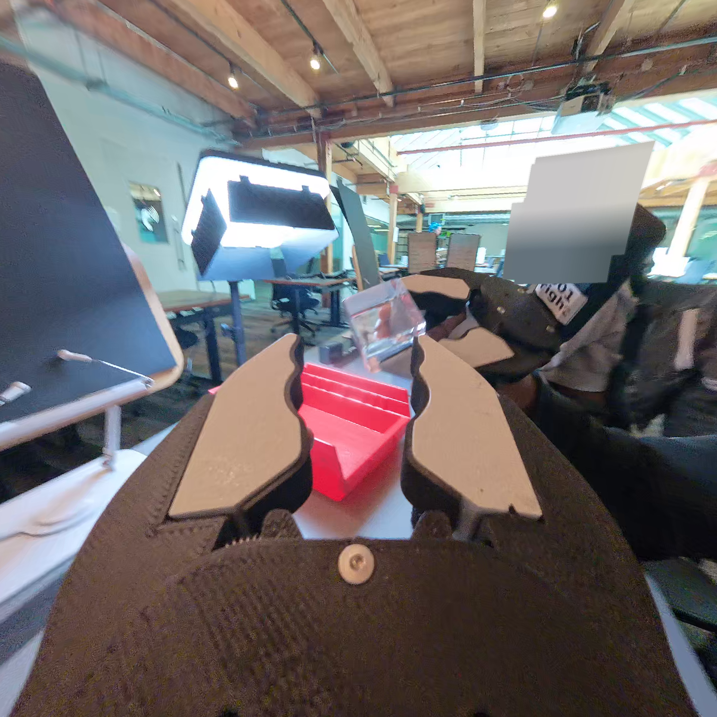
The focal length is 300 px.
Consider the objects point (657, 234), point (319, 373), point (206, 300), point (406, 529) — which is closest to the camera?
point (657, 234)

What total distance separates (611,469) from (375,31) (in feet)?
15.971

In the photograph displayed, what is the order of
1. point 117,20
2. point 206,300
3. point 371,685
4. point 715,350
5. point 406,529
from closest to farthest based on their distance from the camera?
1. point 371,685
2. point 406,529
3. point 715,350
4. point 206,300
5. point 117,20

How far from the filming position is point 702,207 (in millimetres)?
4534

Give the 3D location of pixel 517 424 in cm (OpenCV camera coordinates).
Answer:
(4.3, 1.8, 8.3)

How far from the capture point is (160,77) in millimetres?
4151

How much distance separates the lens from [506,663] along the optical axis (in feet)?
0.132

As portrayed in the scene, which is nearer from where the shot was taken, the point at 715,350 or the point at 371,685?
the point at 371,685

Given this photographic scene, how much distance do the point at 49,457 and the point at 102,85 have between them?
4.497 meters

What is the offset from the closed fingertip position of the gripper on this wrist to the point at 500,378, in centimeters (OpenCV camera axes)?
(9.1, 2.2, 4.8)

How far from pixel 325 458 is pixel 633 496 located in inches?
13.20

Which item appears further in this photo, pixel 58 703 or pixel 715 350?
pixel 715 350

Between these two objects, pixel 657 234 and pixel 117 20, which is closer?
pixel 657 234

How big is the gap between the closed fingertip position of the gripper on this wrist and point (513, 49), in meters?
5.408

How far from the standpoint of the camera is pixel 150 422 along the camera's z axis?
1940 millimetres

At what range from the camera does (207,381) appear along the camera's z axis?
100.34 inches

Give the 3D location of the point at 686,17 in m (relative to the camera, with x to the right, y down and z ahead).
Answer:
(3.359, -3.485, 3.077)

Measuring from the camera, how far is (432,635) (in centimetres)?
4.2

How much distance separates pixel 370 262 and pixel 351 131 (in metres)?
4.949

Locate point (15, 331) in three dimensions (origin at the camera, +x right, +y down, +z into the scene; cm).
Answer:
(-37.4, -2.9, 32.7)

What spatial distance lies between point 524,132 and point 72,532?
21.633ft

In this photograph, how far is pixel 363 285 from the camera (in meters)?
1.138

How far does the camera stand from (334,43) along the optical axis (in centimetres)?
357.6

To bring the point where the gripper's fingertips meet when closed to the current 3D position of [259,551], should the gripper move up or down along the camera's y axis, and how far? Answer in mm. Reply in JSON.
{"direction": "down", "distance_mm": 42}

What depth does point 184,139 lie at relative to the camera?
4.732 metres

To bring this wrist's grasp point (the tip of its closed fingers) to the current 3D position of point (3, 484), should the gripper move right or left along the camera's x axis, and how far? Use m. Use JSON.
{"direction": "left", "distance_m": 1.172}

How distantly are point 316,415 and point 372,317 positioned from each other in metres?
0.505
